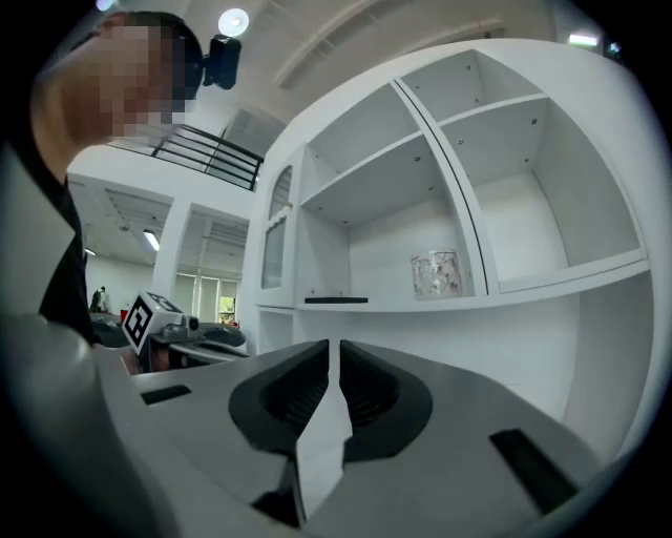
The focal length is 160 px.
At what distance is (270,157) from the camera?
196.7cm

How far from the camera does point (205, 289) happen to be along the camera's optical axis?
164.25 inches

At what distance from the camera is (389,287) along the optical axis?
502 millimetres

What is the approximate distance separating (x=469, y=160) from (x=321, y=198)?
40.4 cm

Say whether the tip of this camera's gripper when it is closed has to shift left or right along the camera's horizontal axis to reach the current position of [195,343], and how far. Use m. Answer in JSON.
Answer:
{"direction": "left", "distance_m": 0.189}

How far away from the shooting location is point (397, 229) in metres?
0.509

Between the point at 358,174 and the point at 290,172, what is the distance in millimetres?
385

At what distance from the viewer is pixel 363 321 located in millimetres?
549

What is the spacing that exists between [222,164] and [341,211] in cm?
270.1

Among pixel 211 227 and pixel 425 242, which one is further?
pixel 211 227

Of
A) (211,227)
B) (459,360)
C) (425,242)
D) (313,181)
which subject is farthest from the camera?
(211,227)

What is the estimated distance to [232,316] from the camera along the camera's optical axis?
14.747ft

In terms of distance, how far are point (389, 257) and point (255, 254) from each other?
1.337m

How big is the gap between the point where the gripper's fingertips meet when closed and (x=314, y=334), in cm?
36.4

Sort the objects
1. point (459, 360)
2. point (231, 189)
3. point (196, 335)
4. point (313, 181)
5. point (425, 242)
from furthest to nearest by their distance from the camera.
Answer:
point (231, 189) > point (313, 181) > point (425, 242) > point (459, 360) > point (196, 335)

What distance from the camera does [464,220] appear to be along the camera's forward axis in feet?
0.599

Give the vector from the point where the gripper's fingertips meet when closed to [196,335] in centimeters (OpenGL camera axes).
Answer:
(-20.1, -4.9, -7.4)

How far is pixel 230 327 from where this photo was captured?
1070mm

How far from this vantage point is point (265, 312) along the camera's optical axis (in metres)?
0.591

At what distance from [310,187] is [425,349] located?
25.36 inches

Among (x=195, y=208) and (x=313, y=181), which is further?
(x=195, y=208)

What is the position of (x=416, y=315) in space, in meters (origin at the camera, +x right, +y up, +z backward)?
(0.236, -0.144, -0.430)

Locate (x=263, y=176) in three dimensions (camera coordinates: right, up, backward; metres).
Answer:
(-1.052, 1.305, -1.971)

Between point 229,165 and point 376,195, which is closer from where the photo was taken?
point 376,195

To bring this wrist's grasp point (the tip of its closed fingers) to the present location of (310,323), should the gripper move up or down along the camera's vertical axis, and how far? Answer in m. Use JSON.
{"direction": "down", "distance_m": 0.107}

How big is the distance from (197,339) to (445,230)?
0.605 m

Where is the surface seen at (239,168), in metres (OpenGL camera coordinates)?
(-1.537, 1.569, -2.059)
